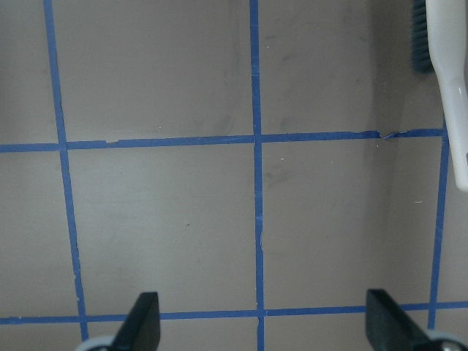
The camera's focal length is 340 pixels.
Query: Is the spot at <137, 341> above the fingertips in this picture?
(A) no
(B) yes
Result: (A) no
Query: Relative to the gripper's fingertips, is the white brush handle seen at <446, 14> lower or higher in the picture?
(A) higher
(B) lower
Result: (A) higher
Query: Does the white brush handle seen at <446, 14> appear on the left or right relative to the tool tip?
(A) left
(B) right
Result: (B) right
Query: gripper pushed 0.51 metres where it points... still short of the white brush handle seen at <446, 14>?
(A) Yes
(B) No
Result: (B) No
